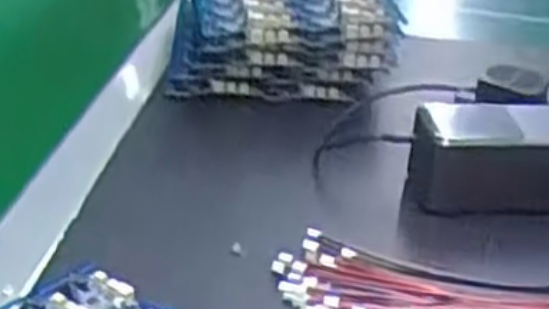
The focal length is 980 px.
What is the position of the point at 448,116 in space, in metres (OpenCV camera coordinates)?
(0.103, -0.022, 0.582)

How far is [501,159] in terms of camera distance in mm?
565

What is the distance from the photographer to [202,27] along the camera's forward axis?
66.4 centimetres

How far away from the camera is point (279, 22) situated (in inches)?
25.22

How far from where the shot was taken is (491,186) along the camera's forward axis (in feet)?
1.917

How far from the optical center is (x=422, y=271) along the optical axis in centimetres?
52.4

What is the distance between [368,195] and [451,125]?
3.37 inches

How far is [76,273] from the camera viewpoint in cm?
49.3

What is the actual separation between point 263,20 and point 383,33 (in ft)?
0.266

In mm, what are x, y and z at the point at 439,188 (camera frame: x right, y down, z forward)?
(100, 20, 590)

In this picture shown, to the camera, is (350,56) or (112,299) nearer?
(112,299)

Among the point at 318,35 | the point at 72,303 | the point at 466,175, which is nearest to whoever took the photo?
the point at 72,303

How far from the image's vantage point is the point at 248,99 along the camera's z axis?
694mm

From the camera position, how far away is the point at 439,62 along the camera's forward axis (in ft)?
2.275

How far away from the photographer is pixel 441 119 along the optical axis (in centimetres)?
57.4

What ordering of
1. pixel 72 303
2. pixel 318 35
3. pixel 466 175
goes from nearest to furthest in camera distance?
pixel 72 303 → pixel 466 175 → pixel 318 35

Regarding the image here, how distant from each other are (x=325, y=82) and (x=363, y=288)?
0.743ft

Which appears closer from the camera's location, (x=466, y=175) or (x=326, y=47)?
(x=466, y=175)

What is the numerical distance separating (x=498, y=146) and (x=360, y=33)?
0.139 meters

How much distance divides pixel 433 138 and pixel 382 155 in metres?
0.050

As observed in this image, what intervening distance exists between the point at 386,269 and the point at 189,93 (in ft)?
0.800

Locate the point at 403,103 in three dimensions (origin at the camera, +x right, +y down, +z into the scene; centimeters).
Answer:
(9.0, -3.5, 68.2)
